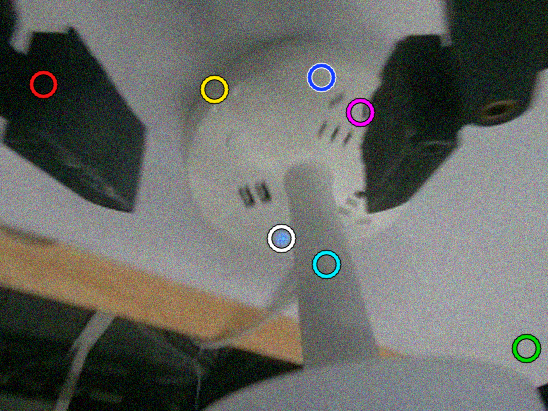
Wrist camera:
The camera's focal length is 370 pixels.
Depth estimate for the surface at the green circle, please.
372 mm
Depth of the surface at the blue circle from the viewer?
147 mm
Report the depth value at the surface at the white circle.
205 mm
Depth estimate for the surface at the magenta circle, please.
158 mm
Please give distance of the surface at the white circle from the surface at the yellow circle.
87 mm
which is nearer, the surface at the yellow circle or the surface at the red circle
the surface at the red circle
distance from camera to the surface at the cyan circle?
129 mm
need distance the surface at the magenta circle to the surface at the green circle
364 mm
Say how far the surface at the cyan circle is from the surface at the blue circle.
74 mm
